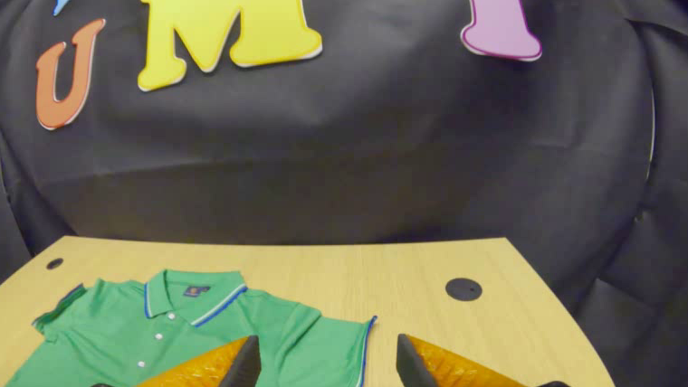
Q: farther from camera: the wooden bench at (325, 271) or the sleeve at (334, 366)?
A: Seen from the camera, of the wooden bench at (325, 271) and the sleeve at (334, 366) the further one is the wooden bench.
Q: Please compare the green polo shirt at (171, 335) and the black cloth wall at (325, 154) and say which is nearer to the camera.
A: In the depth comparison of the green polo shirt at (171, 335) and the black cloth wall at (325, 154), the closer one is the green polo shirt.
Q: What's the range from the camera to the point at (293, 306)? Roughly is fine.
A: Judging by eye, the point at (293, 306) is 36 centimetres from the camera.
